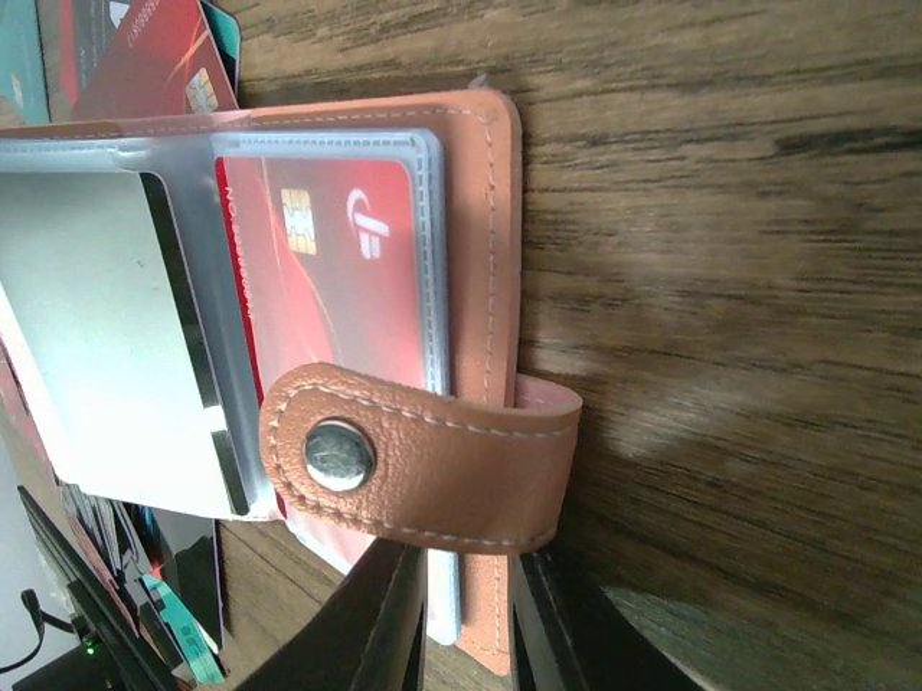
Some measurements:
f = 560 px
Input: The gripper needs to line up with the red VIP card near column 159, row 68; what side-to-side move does that take?
Output: left: 70 mm
Input: if the hand moves 39 mm straight ahead, does it still fall short of the red VIP card near column 159, row 68
Output: yes
Input: The card holder near column 520, row 446 — how much sideways and how much up or down to line up?
Output: right: 6 mm and up: 30 mm
Input: Find the gripper-frame vertical offset from the pointing axis to the red VIP card near column 159, row 68.
Output: up: 75 mm
Input: the depth at the card holder near column 520, row 446?
Output: 70 mm
